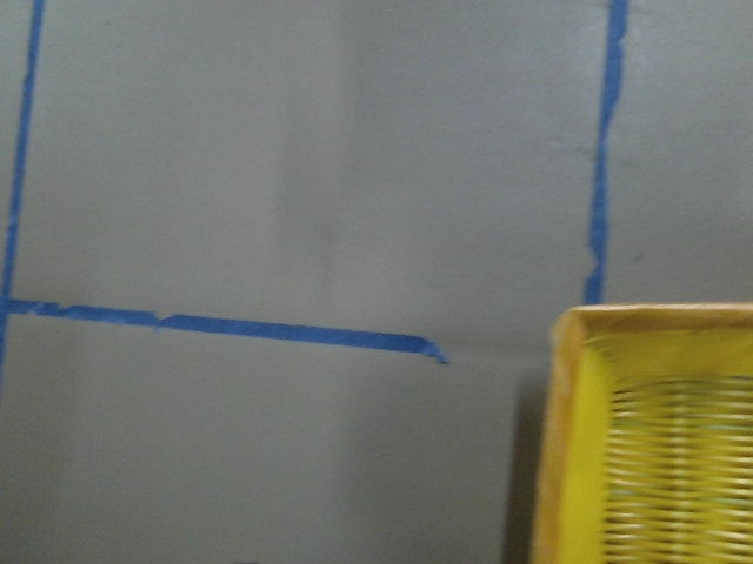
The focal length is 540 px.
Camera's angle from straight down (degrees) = 15
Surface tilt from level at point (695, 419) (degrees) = 0
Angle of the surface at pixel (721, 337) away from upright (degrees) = 25
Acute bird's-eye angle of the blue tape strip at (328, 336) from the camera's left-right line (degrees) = 5
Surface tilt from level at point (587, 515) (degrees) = 64
